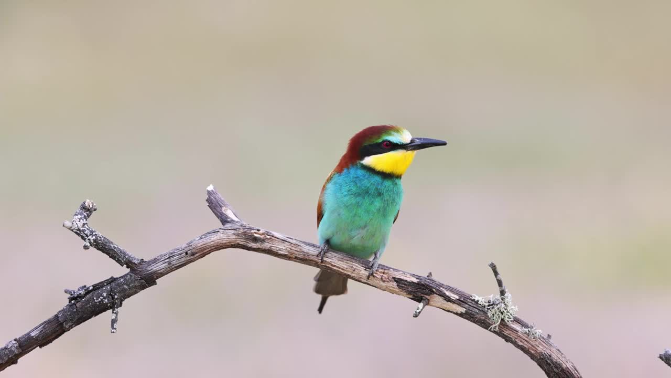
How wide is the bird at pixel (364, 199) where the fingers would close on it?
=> 6.3 cm
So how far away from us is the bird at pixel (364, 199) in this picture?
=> 73.3 cm
